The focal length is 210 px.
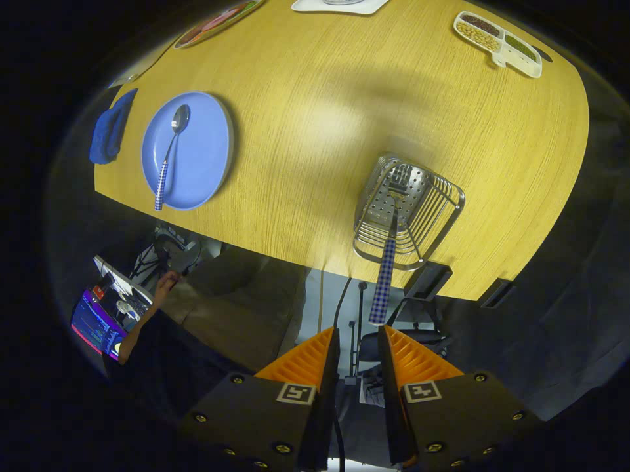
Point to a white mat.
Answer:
[339, 6]

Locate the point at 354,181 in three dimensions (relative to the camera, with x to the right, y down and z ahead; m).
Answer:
(0.047, -0.079, 0.261)

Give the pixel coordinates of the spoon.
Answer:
(163, 178)

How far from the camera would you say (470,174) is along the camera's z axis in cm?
21.7

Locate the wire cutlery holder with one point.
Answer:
(409, 208)

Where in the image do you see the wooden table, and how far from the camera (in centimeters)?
(329, 118), 22.3 centimeters

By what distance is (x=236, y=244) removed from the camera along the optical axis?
1.145 feet

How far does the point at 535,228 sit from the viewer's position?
8.75 inches

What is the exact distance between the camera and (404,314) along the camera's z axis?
122.7 centimetres

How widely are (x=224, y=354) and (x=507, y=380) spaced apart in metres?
1.00

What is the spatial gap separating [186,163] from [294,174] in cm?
18.9

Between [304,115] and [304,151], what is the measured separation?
5.4 centimetres

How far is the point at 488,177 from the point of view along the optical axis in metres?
0.21

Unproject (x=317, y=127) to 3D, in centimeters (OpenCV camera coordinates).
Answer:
(-0.3, -15.1, 23.2)

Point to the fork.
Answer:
(386, 275)

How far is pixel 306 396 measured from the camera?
6.1 cm

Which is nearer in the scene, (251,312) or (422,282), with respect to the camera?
(422,282)

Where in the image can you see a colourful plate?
(218, 21)

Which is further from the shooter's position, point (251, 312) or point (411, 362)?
point (251, 312)

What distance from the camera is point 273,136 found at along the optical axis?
0.810ft

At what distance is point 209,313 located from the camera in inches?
14.65

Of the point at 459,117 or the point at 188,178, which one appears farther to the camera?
the point at 188,178

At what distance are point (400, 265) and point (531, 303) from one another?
842 millimetres
